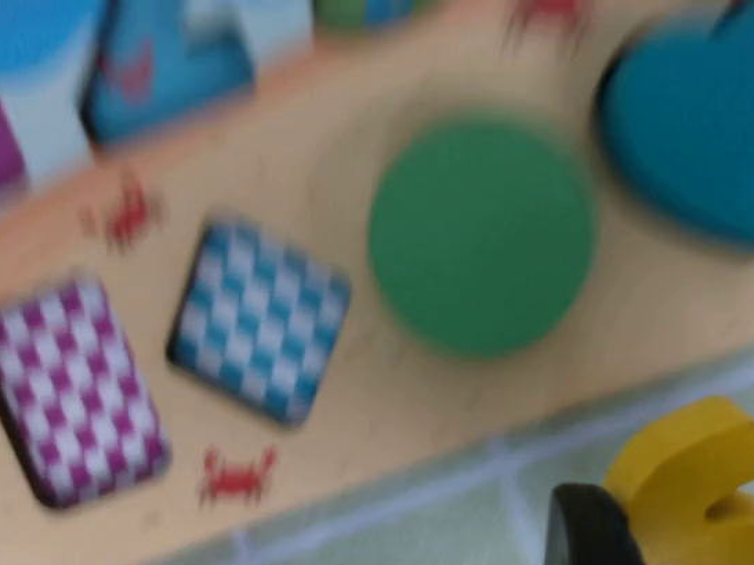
If this photo were flipped vertically, which side of the blue-and-white check near column 258, row 318 would the magenta-and-white check near column 69, row 391 appear on, right or left?
left

To shrink the gap between the teal heart and the blue-and-white check near column 258, row 318, which way in the picture should the teal heart be slid, left or right?
left

Would shifting the green disc a little to the left in the picture bring it closer to the magenta-and-white check near column 69, row 391 there?
yes

Which way should the wrist shift in the image, right or left, to go from hovering above the teal heart to hovering above the green disc?
left

